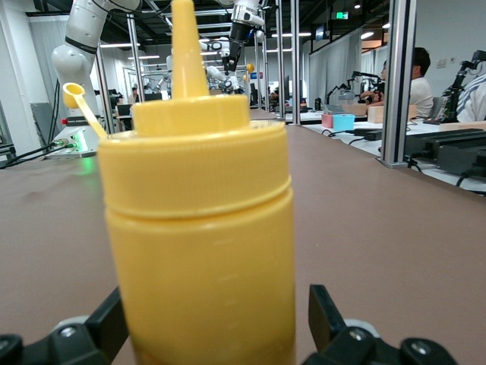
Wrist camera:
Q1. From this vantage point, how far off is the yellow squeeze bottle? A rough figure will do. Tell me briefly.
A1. Close to 0.08 m.

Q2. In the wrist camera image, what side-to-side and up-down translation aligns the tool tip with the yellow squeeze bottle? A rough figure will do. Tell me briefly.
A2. 0.00 m left and 0.07 m up, roughly.

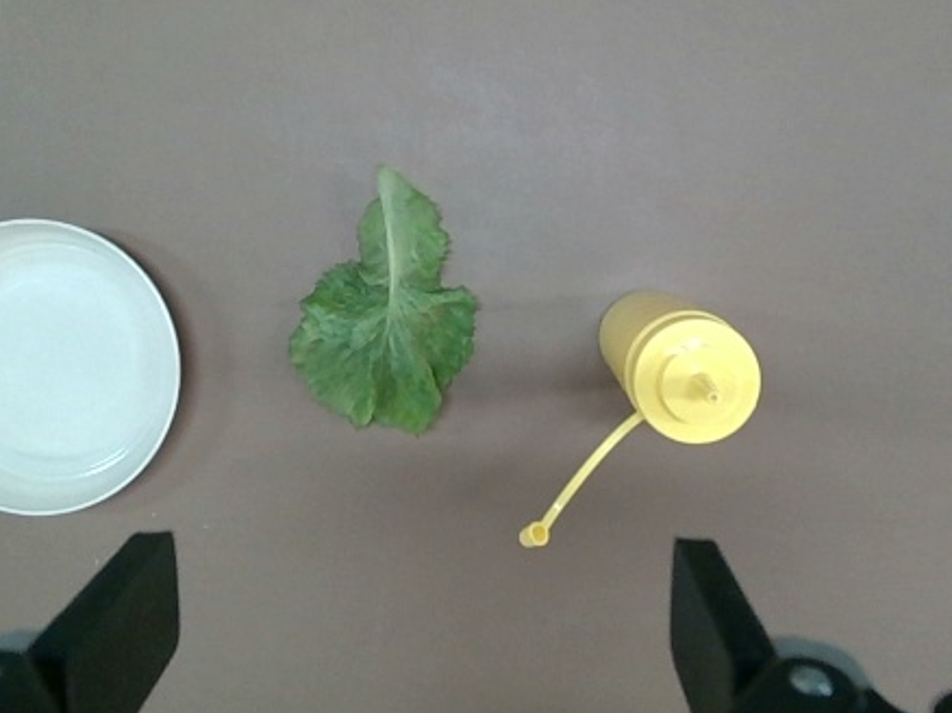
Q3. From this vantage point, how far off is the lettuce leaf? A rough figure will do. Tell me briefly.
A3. Close to 0.56 m.

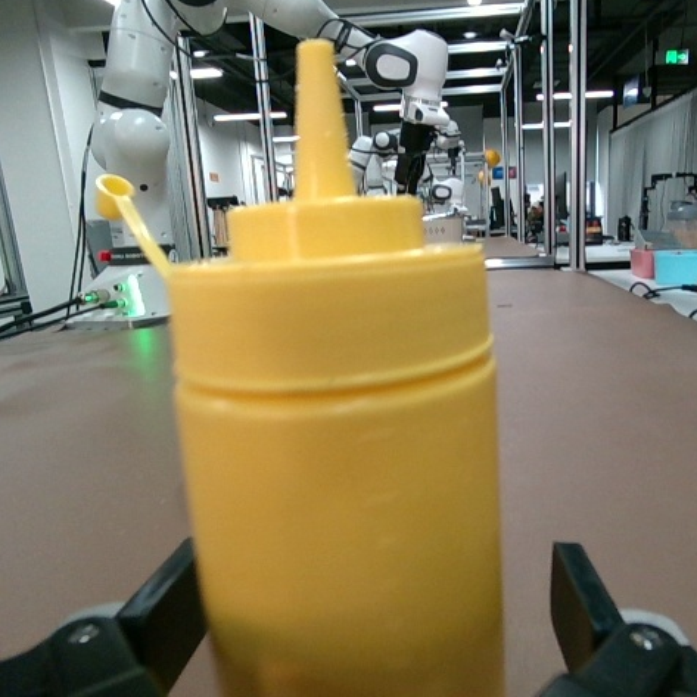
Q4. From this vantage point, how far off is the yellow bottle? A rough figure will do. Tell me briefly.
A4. Close to 0.09 m.

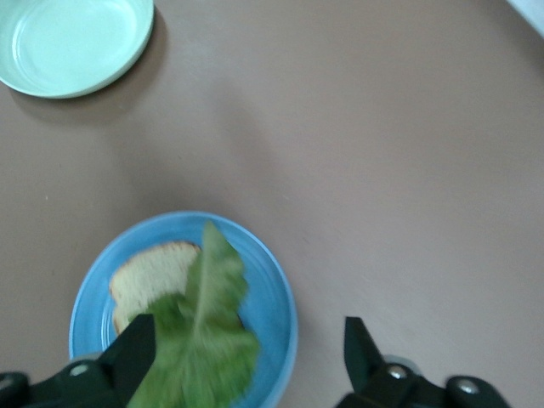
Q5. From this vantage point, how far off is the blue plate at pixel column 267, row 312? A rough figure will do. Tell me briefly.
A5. Close to 0.29 m.

